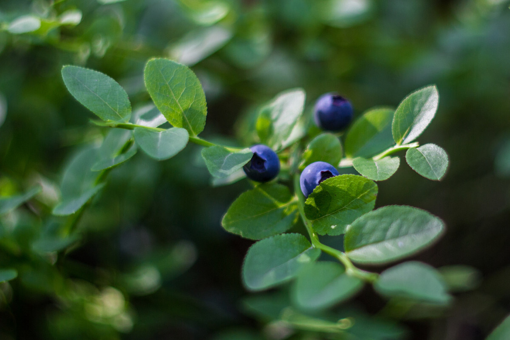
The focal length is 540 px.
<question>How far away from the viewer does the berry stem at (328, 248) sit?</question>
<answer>About 9.8 cm</answer>
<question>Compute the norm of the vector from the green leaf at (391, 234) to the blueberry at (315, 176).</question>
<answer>About 1.9 cm</answer>
